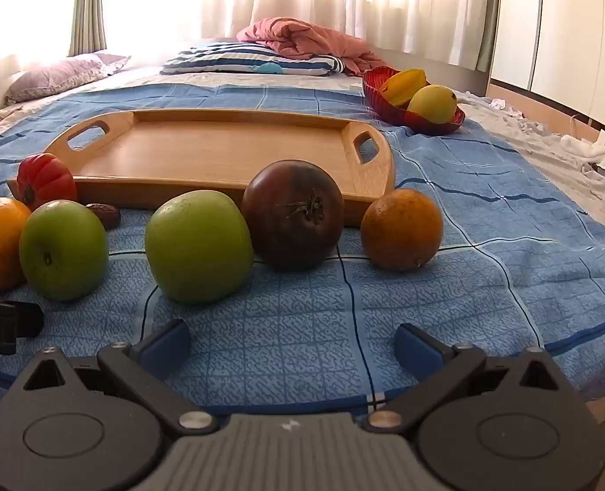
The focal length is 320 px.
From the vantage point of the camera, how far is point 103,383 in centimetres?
7.3

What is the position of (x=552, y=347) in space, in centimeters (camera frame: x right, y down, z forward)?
(14.6, 5.8, 14.1)

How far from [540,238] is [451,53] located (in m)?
1.759

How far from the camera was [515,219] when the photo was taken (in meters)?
0.281

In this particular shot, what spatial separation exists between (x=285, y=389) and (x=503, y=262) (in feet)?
0.545

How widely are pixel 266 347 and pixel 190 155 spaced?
0.805 ft

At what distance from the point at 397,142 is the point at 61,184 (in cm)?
39.1

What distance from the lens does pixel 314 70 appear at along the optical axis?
1067mm

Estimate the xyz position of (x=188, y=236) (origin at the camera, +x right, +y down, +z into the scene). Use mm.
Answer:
(-52, -4, 143)

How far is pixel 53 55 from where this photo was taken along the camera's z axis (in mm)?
1062

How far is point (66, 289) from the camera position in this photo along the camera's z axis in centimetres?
13.7

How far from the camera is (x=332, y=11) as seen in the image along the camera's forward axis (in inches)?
55.32

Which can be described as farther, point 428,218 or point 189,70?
point 189,70

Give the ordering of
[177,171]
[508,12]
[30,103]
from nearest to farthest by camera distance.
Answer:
1. [177,171]
2. [30,103]
3. [508,12]

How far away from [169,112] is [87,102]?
1.236 ft

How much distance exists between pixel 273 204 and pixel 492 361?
0.428ft

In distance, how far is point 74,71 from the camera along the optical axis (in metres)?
1.028

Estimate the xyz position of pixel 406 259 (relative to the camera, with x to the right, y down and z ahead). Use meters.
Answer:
(0.060, 0.008, 0.182)

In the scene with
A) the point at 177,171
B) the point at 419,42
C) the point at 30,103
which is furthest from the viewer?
the point at 419,42

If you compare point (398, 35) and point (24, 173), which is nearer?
point (24, 173)

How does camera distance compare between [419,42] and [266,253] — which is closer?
[266,253]

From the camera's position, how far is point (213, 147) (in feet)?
1.107

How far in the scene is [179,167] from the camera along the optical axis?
0.292 metres
